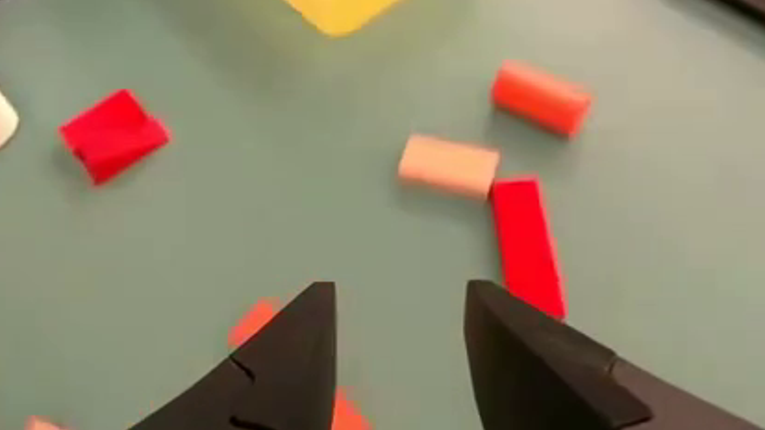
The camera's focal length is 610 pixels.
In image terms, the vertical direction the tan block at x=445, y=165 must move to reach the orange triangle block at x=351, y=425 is down.
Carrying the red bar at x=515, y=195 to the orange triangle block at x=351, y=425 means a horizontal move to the left in the frame.
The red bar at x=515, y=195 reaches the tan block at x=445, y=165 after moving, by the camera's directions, 4 cm left, 2 cm up and 2 cm forward.
